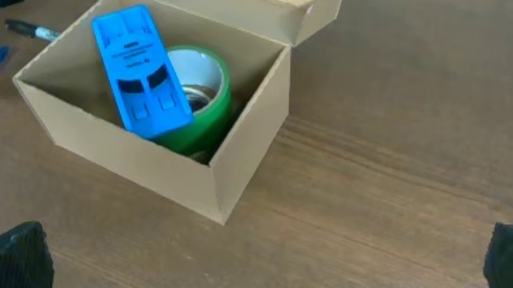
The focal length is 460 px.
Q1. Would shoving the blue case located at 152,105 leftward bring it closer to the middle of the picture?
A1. no

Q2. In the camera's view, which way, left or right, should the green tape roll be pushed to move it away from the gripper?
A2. left

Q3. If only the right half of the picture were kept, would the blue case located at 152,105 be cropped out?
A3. yes

